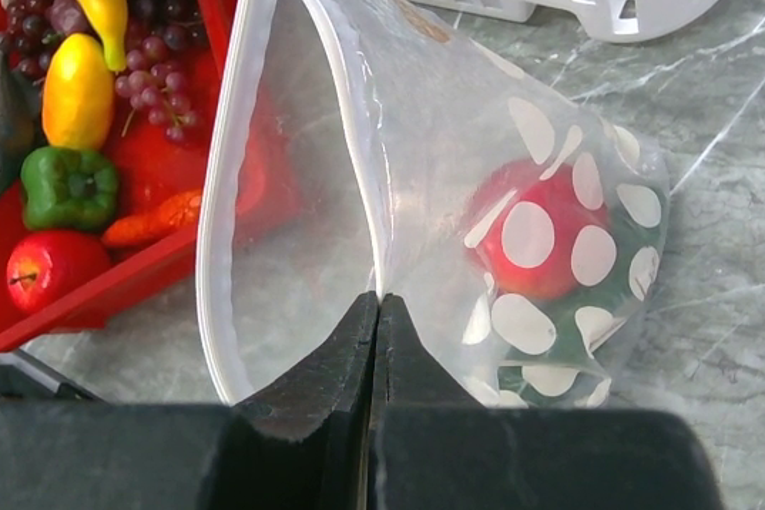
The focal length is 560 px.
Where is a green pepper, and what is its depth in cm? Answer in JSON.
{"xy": [70, 185], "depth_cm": 46.8}
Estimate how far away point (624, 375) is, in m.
0.331
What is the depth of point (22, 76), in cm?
52.6
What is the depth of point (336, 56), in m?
0.149
